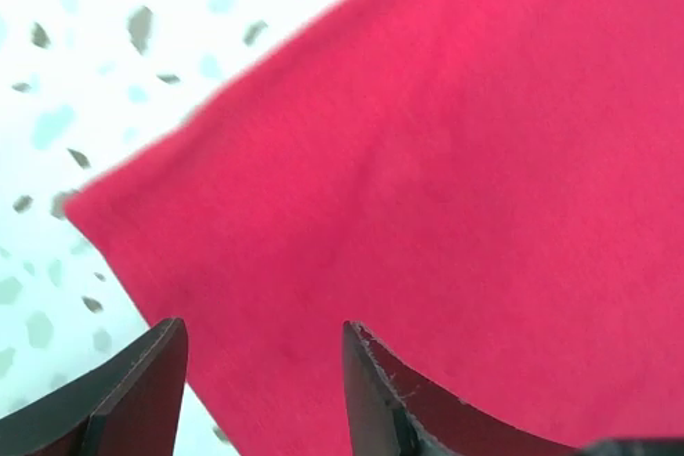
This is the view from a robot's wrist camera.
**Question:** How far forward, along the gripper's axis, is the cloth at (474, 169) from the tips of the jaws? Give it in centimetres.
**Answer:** 10.9cm

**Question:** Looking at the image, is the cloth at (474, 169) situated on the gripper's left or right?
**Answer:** right

